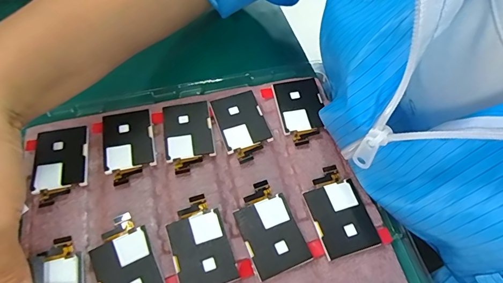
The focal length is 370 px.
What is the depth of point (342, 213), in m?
0.237
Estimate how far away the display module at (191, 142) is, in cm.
26.9
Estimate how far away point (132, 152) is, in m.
0.262
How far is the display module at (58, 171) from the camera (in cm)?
25.3
